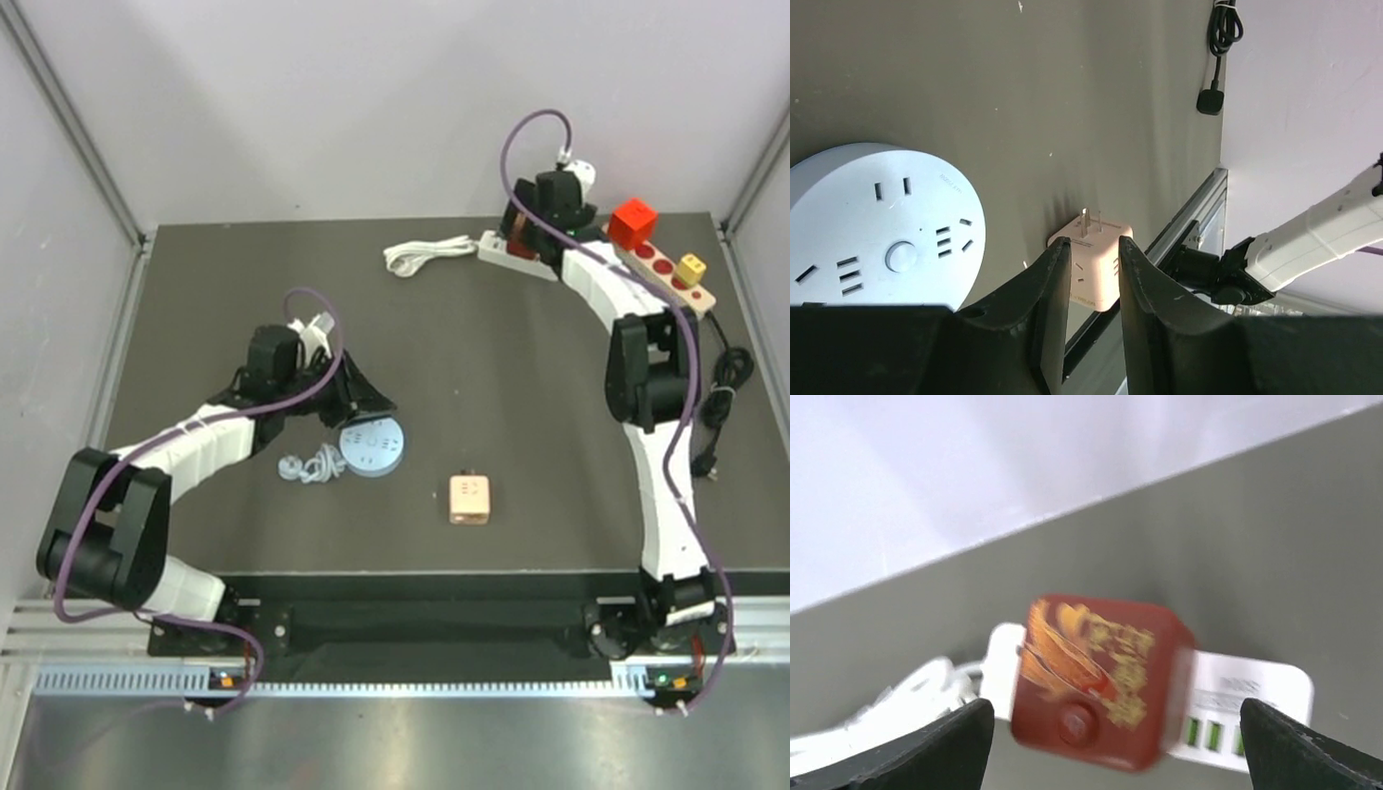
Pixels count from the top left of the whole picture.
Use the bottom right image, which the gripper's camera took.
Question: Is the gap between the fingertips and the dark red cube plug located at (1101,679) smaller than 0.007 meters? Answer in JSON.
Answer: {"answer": false}

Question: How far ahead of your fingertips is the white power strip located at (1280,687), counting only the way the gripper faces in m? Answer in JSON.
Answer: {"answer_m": 0.020}

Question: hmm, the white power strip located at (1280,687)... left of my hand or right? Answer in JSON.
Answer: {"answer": "right"}

